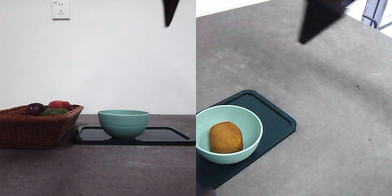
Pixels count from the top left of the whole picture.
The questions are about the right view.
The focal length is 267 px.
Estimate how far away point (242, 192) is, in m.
0.45
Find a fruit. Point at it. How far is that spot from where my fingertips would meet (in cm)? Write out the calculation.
Where the fingertips would meet: pixel (318, 195), depth ≈ 12.3 cm
Fruit: pixel (225, 137), depth ≈ 46.2 cm
Ahead = object depth - fingertip depth = 46.2 - 12.3 = 33.9 cm
Right of the fingertips ≈ -15.6 cm
Down from the fingertips ≈ -1.9 cm
Straight-line distance = sqrt(ahead^2 + right^2 + down^2) = sqrt(33.9^2 + (-15.6)^2 + (-1.9)^2) = 37.4 cm
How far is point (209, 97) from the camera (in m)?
0.59
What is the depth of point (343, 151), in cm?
55.5
